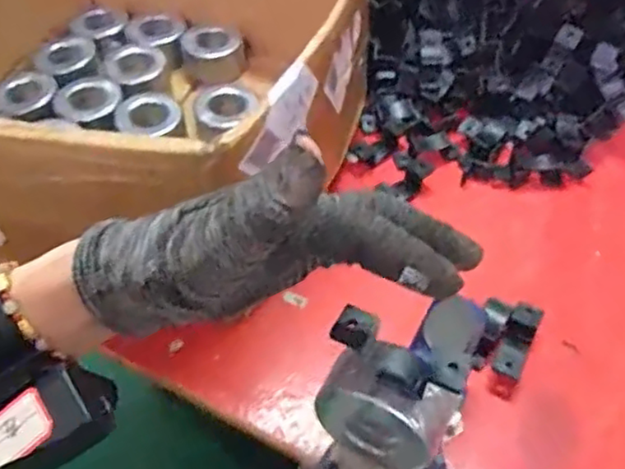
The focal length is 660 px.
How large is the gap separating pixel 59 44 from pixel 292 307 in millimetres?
386

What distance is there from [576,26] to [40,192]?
0.490m

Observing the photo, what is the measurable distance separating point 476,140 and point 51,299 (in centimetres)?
44.5

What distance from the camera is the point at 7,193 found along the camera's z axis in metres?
0.457

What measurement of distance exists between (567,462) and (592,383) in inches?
2.60

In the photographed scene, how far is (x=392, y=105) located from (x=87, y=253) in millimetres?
430

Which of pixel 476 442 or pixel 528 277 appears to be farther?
pixel 528 277

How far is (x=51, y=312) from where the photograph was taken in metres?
0.280

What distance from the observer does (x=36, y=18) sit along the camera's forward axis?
0.789m

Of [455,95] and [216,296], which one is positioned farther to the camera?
[455,95]

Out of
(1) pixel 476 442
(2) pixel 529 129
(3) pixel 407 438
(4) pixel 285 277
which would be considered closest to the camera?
(4) pixel 285 277

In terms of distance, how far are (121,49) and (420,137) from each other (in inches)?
12.44

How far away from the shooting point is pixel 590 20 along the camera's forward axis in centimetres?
61.0

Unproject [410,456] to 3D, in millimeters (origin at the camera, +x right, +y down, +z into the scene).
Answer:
(49, 111, 331)

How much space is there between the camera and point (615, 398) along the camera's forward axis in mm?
469

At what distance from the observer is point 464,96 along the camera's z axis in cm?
63.1

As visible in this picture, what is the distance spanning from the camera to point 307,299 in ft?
1.704

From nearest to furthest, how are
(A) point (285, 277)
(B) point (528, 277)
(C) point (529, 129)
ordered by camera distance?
(A) point (285, 277) → (B) point (528, 277) → (C) point (529, 129)

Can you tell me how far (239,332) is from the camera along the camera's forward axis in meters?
0.513

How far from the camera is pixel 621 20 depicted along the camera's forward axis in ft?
1.975

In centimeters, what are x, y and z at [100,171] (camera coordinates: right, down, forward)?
(-13.1, -3.9, 40.5)

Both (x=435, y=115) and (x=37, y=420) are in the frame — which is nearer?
(x=37, y=420)

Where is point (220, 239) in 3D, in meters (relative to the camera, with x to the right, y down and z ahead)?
(-0.034, 0.002, 0.242)
